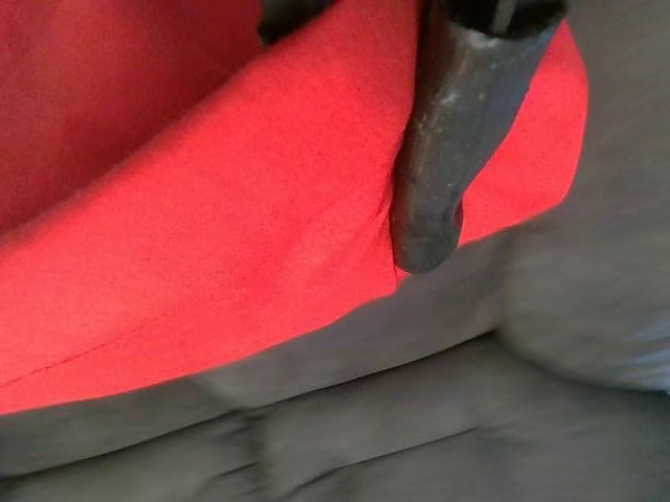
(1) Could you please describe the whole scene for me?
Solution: A piece of bright red fabric stretches across the upper part of the view, with a dark gripper finger against it. Below and to the right is a grey, cushioned surface that looks like a sofa. Part of another dark object shows at the top edge.
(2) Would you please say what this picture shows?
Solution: The picture shows a dark gripper finger touching red fabric in front of a grey, padded surface that looks like a sofa.
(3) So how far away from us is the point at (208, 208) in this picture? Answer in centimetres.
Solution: around 5.6 cm
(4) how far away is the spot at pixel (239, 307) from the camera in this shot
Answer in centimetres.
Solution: around 7.7 cm
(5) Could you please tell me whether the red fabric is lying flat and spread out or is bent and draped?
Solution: The red fabric is bent and draped rather than lying flat.
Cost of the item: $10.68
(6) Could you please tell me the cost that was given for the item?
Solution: The cost given for the item is $10.68.
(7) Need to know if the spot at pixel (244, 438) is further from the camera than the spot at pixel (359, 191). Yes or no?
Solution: yes
